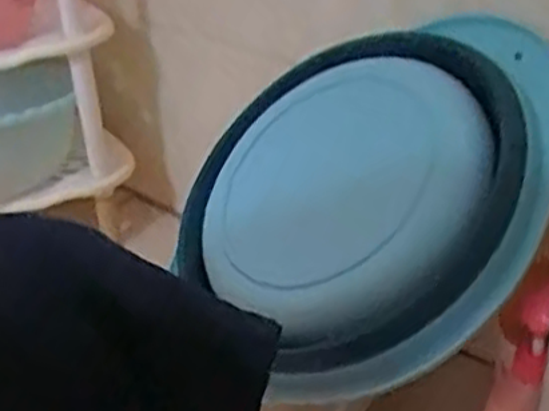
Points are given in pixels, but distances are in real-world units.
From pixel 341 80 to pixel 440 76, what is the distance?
118 mm

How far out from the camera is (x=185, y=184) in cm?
118.5

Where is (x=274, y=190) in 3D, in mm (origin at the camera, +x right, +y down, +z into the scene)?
(0, -15, 835)

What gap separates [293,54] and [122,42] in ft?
0.806

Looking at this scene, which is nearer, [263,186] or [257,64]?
[263,186]

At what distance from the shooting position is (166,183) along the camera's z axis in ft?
3.896

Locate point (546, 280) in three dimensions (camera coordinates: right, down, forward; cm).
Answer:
(24.2, 6.7, 74.9)

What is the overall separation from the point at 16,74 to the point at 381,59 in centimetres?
54.2

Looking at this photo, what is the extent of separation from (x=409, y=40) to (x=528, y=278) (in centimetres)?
23.8

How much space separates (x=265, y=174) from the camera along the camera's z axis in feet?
2.769

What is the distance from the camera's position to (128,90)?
3.782 feet

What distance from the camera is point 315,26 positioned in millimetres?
947

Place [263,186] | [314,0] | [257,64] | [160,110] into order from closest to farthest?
[263,186], [314,0], [257,64], [160,110]

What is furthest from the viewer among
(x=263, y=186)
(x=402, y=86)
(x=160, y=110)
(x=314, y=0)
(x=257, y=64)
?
(x=160, y=110)

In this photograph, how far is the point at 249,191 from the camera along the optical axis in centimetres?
84.5

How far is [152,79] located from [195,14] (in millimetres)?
111

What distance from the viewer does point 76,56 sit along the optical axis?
1.050m

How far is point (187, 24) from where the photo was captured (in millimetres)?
1071

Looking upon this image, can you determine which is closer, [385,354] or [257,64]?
[385,354]

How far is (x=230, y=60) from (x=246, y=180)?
25.6cm

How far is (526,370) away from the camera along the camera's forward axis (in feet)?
2.202

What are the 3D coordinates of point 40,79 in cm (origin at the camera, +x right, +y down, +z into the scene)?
(-29.3, -15.7, 107.2)

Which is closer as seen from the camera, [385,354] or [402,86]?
[385,354]
